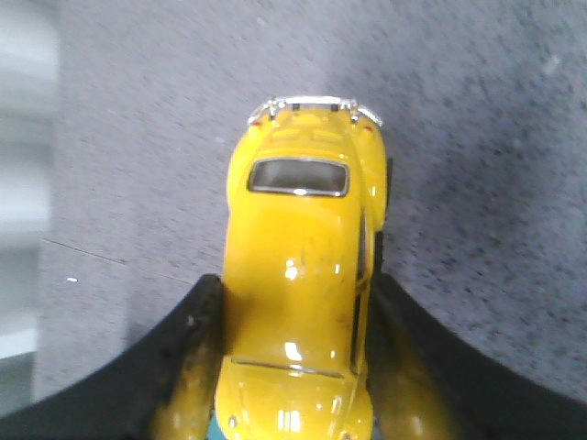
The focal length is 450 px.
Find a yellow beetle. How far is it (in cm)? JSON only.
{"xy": [306, 185], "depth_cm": 10.8}
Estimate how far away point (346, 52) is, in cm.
22.5
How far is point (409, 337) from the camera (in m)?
0.08
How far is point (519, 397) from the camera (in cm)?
6.1
